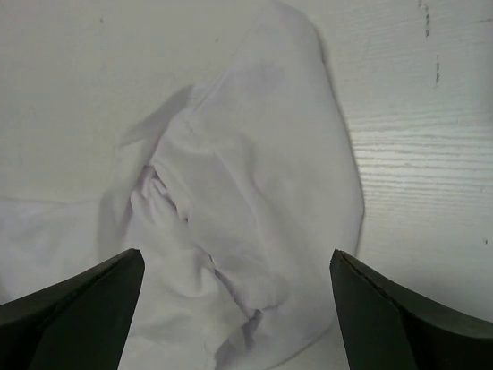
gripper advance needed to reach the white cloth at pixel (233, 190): 13 centimeters
